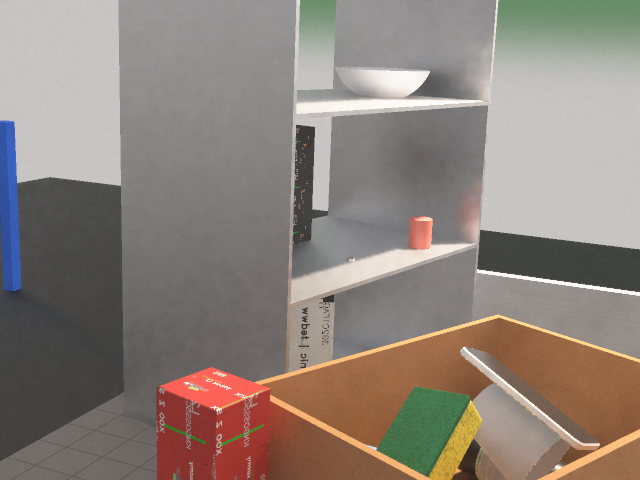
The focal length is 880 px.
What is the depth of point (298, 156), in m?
1.231
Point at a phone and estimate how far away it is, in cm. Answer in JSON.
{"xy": [531, 399], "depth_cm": 87.0}
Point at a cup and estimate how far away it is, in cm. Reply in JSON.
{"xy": [516, 437], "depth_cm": 88.6}
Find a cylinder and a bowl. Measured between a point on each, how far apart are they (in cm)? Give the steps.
Cylinder: pixel (420, 232), depth ≈ 124.8 cm
Bowl: pixel (382, 81), depth ≈ 120.2 cm
Gap across the image ≈ 21.4 cm
Depth gap = 124.8 − 120.2 = 4.6 cm
Total distance = √(gap across the image² + depth gap²) = √(21.4² + 4.6²) = 21.9 cm
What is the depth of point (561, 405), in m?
1.046
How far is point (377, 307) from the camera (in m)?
1.437
